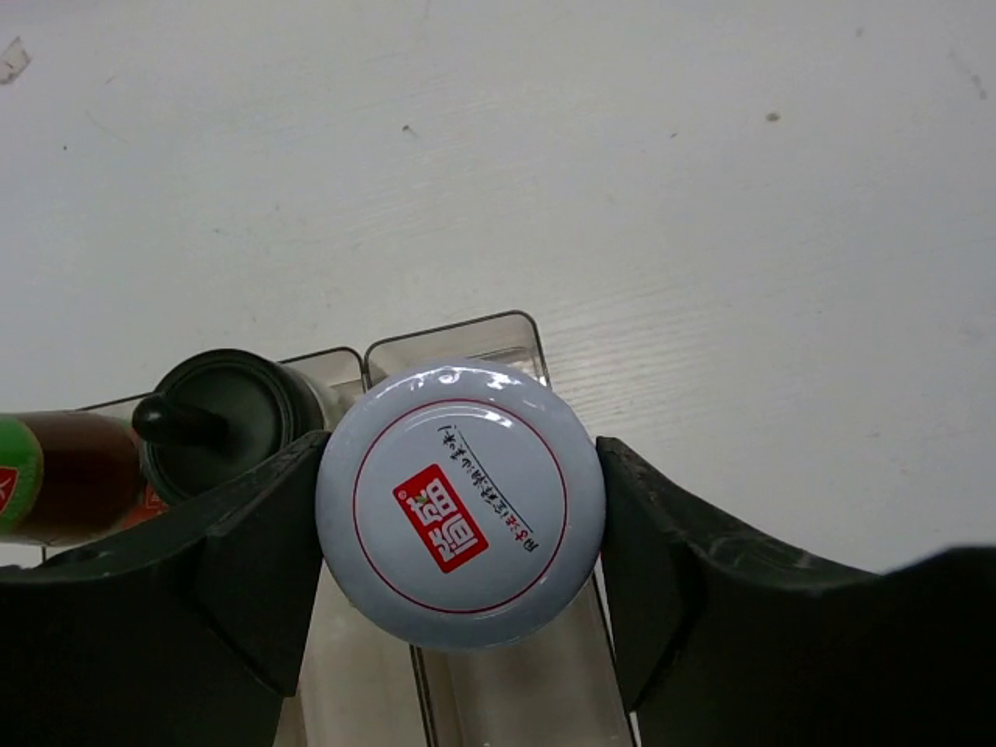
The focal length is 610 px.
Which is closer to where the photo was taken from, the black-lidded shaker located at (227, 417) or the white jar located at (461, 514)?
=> The white jar.
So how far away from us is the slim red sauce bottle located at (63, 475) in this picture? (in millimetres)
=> 209 mm or so.
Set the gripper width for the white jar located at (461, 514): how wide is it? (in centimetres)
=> Looks like 6.0 cm.
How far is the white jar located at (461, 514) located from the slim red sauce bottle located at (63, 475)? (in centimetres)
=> The distance is about 16.5 cm.
